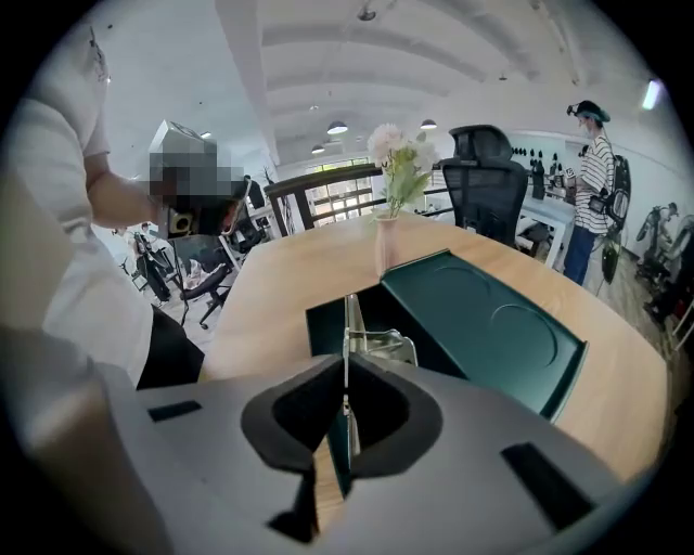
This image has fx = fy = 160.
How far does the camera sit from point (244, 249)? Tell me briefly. Maybe 82.1 inches.
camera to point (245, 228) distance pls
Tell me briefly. 79.0 inches or so.
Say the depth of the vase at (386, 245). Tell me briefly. Around 12.0 inches.
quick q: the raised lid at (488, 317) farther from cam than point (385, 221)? No.
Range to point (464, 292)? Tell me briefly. It's 7.1 inches away.
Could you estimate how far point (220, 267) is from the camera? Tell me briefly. The camera is 56.8 inches from point (220, 267).
